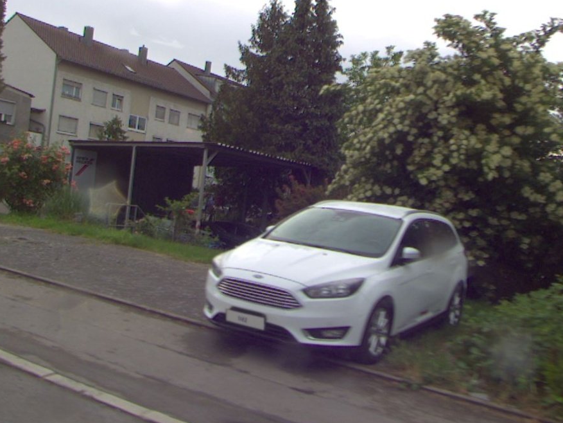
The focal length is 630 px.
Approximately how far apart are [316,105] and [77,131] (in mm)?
26000

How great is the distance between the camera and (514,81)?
11294mm

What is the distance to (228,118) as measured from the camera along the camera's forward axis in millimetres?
29876

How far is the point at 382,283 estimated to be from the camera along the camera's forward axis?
590 centimetres

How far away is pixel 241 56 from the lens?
32263 mm

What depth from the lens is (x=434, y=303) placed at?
283 inches

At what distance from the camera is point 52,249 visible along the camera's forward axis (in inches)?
435

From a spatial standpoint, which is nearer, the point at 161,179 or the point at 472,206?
the point at 472,206

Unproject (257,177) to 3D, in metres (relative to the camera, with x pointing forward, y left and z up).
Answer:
(32.46, 1.21, 1.66)

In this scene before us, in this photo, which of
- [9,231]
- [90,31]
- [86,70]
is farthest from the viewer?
[90,31]

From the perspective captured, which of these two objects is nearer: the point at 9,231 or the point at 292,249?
the point at 292,249

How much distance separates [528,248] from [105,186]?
69.8ft

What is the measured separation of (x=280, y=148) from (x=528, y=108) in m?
19.8

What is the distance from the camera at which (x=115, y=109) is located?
52076 mm

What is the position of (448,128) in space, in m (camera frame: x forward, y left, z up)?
(10.85, -2.89, 1.39)

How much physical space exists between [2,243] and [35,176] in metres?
7.15

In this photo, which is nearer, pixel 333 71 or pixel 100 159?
pixel 100 159

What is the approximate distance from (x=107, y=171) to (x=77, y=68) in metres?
23.3

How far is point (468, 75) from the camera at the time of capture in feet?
36.6

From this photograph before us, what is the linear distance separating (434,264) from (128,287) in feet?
12.8

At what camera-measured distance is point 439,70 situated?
35.6 feet

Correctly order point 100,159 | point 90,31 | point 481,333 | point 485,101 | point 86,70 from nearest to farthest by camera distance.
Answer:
point 481,333 → point 485,101 → point 100,159 → point 86,70 → point 90,31

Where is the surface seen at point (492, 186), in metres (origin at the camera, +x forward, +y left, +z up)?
(11.30, -3.79, 0.43)
